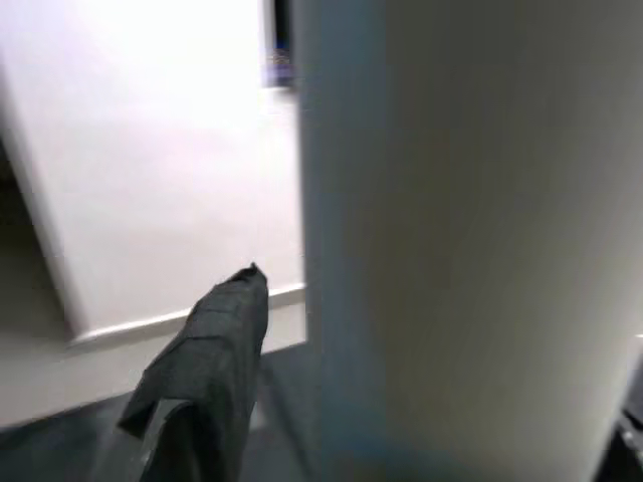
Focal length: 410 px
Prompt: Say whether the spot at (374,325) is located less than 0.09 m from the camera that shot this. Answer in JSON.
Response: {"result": true}

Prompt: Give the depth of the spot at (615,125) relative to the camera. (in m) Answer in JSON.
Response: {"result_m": 0.042}

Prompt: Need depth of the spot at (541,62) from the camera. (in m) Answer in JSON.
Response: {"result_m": 0.042}

